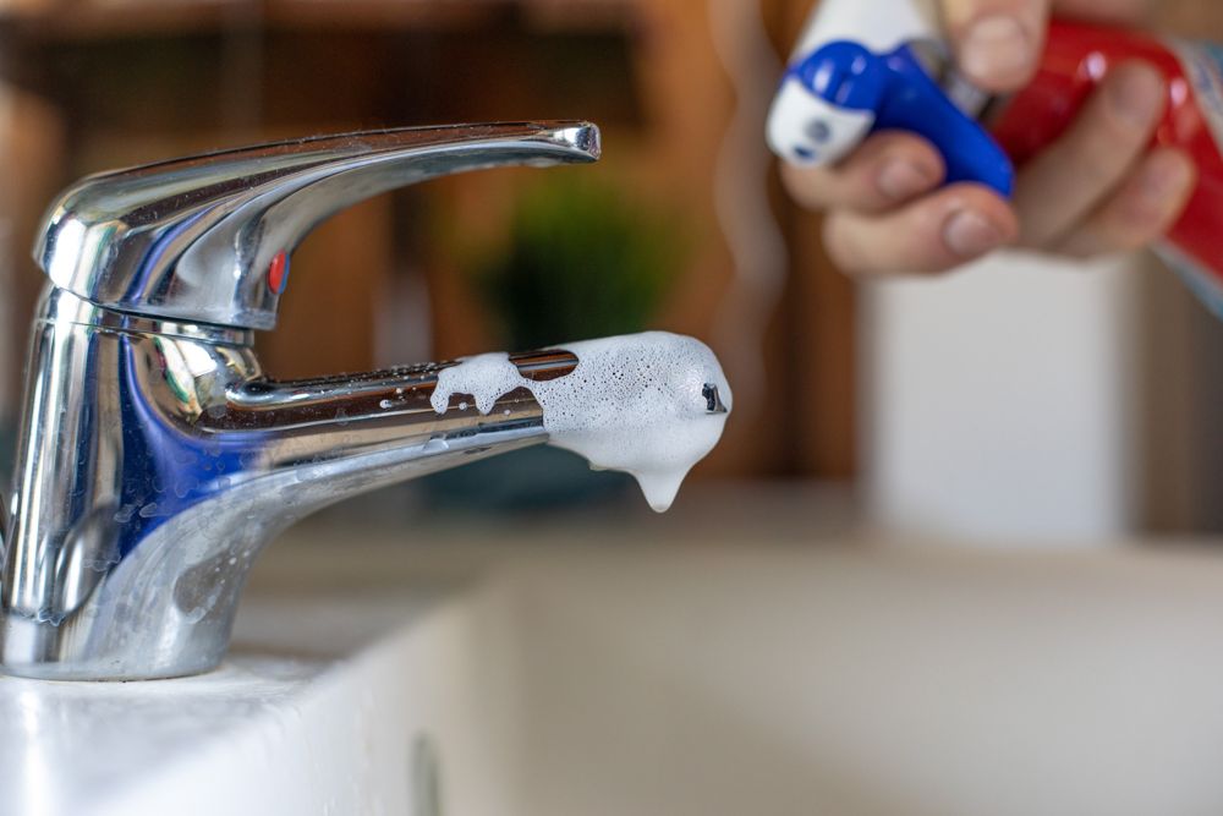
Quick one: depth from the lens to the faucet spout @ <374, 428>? 16.6 in
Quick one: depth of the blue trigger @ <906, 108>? 21.7 in
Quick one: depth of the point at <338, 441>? 16.7 in
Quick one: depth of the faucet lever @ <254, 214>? 16.7 in
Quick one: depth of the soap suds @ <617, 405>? 16.5 in
